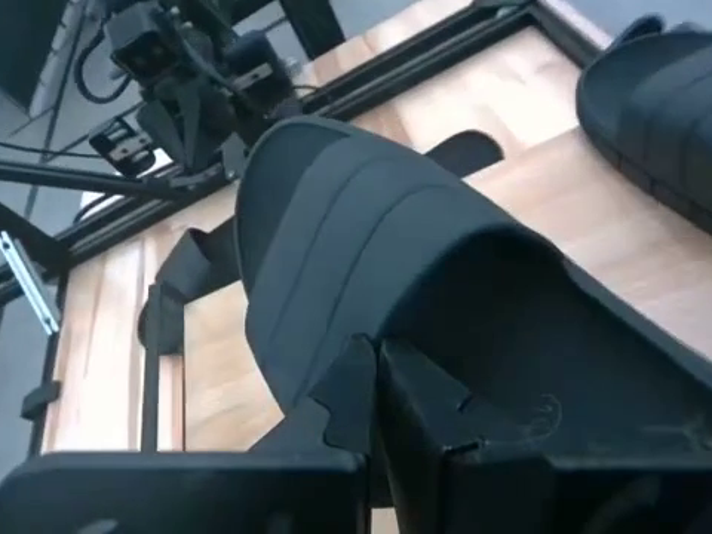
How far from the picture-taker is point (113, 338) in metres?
0.580

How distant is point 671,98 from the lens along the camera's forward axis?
0.754 ft

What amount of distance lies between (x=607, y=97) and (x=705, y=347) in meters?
0.142

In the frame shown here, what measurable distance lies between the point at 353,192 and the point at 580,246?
0.181m

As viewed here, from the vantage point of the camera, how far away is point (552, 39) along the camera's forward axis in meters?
0.581

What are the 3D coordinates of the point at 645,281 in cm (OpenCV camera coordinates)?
(14.1, 0.7, 24.4)

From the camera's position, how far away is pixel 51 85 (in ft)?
11.058

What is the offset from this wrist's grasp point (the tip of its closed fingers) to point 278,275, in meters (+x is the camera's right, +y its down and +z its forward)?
(-0.028, -0.017, 0.038)

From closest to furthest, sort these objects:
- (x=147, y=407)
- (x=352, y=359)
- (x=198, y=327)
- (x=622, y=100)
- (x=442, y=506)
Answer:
(x=442, y=506) < (x=352, y=359) < (x=622, y=100) < (x=198, y=327) < (x=147, y=407)

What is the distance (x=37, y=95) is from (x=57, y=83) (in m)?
0.165

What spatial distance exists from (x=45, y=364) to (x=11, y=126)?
3.435 metres

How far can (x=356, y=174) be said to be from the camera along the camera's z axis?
0.136 metres

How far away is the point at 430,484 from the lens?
0.066 m

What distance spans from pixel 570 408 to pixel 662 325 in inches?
5.08

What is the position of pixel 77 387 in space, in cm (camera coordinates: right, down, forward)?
(-33.4, 14.5, 55.7)

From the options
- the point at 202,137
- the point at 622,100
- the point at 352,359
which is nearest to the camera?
the point at 352,359

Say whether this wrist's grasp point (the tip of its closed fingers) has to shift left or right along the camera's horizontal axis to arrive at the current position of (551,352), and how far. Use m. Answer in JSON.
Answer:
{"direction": "right", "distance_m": 0.051}

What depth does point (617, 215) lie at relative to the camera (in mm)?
268

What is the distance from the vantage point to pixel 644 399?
0.133 metres

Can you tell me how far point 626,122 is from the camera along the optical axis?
249 mm

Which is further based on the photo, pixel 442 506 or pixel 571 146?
pixel 571 146

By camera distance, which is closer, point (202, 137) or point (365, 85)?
point (202, 137)

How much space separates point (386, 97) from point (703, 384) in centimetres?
56.4

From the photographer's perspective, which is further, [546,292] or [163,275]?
[163,275]

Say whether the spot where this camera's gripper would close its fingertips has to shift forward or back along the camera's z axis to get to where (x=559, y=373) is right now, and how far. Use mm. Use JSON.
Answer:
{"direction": "forward", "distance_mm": 27}

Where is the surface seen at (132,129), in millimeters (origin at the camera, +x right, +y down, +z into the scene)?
(-200, -123, 421)

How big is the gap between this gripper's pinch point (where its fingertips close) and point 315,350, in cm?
2.2
